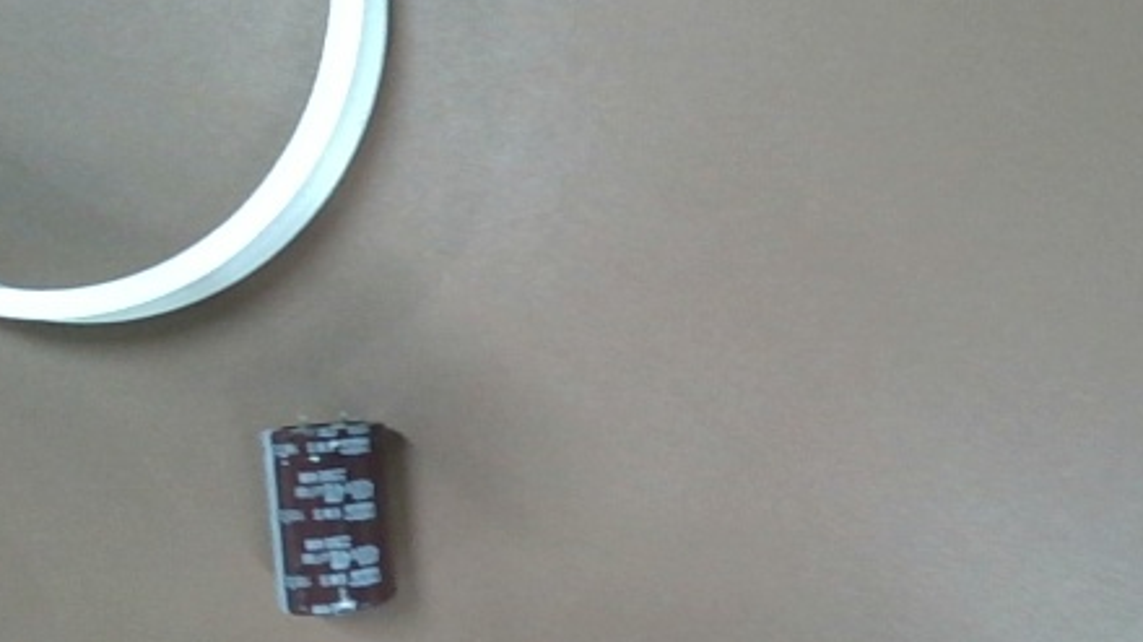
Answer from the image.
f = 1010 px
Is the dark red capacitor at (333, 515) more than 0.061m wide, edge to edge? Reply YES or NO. NO
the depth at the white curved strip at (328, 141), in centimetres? 24.4cm
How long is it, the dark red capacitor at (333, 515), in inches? 1.8in
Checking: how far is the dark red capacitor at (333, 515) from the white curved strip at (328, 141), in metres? 0.091m
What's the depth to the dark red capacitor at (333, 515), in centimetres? 24.5cm
